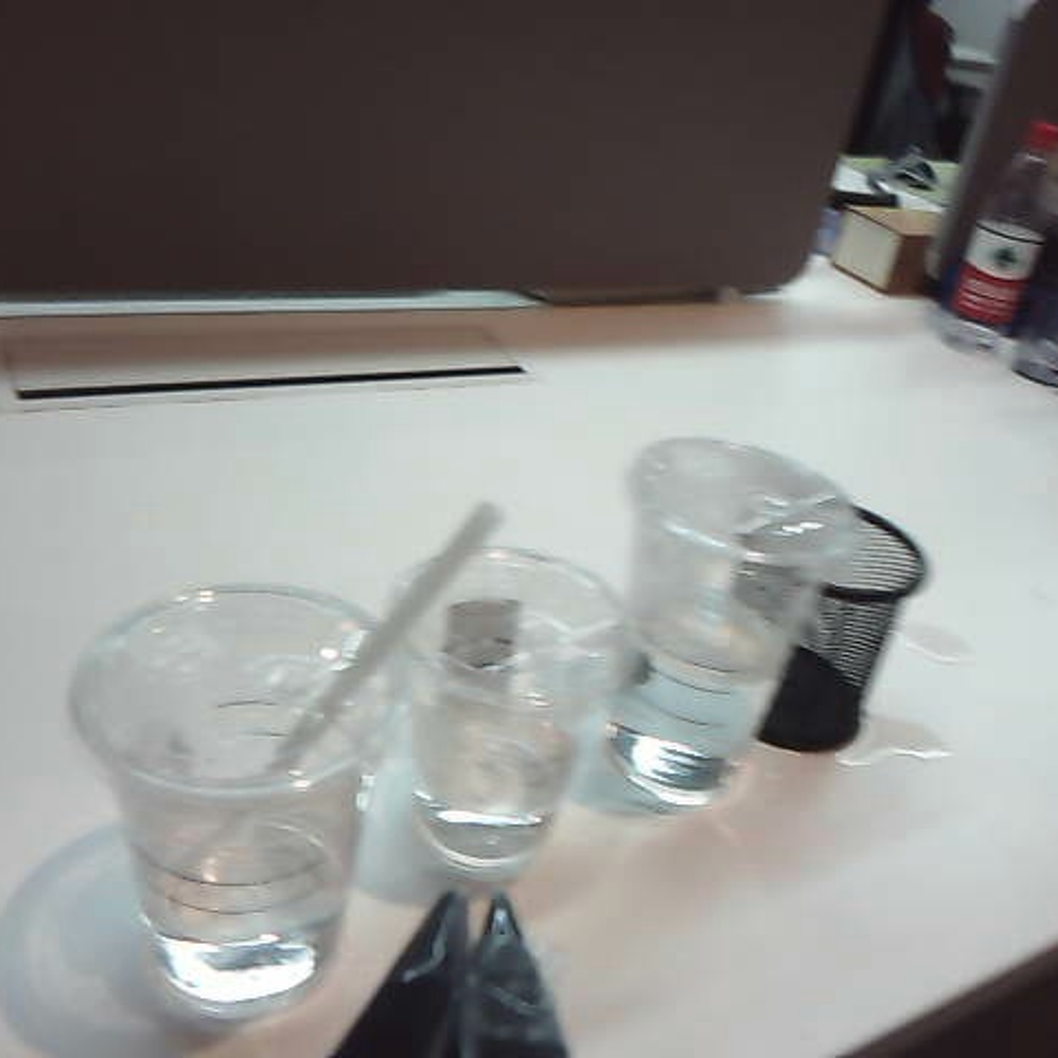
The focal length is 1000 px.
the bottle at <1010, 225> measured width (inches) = 2.7
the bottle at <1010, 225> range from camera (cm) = 107.7
